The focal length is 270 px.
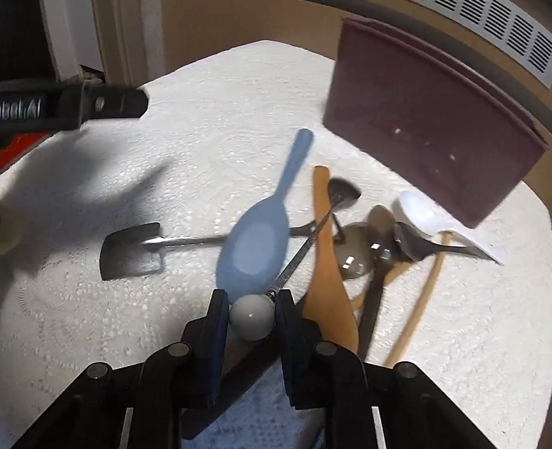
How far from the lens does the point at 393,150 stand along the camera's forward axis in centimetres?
20.2

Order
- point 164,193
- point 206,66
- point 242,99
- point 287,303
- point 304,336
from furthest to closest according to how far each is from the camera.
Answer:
point 206,66, point 242,99, point 164,193, point 287,303, point 304,336

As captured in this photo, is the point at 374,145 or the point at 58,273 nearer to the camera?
the point at 58,273

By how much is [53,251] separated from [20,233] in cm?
4.3

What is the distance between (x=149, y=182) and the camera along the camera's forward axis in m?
0.171

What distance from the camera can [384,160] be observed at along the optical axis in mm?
214

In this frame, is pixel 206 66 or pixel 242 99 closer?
pixel 242 99

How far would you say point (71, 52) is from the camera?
1.152m

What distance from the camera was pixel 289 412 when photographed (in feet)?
0.340

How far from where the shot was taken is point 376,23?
0.187m

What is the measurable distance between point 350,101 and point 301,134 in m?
0.050

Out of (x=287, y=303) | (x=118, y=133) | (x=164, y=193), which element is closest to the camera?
(x=287, y=303)

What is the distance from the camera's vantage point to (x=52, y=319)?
0.343 feet

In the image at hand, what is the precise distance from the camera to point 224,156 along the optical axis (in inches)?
7.65

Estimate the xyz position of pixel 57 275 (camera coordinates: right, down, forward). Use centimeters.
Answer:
(-12.9, 3.1, 12.0)

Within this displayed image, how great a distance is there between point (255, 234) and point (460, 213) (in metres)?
0.174

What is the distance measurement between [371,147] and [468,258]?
0.123 meters

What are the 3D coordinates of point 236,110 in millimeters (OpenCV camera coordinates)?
(-35, -106, 234)

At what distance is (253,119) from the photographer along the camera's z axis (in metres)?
0.227

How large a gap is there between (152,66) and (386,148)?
2.129 feet

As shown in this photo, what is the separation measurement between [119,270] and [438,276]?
20.0cm

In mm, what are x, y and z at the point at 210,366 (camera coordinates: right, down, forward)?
(-19, 42, 70)

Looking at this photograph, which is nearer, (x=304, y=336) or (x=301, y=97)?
(x=304, y=336)
